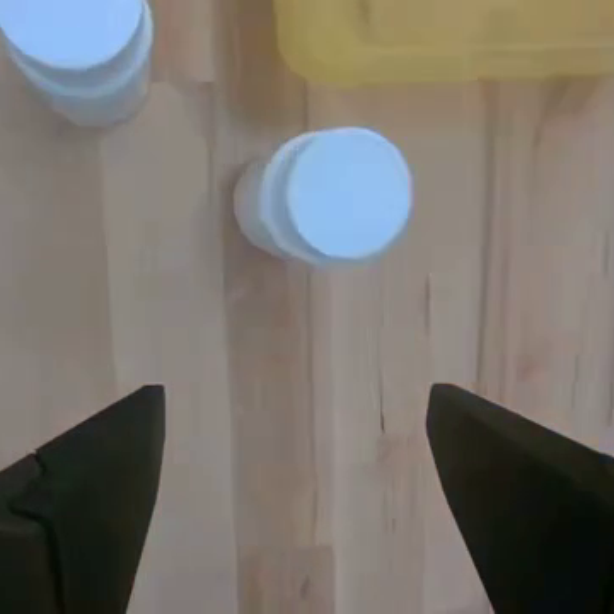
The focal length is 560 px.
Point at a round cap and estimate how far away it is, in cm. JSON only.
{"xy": [70, 33], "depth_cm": 12.9}
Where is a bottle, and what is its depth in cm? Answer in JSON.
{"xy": [321, 198], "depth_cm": 14.5}
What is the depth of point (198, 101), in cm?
20.4
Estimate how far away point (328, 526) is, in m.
0.24
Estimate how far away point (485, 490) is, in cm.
8.5
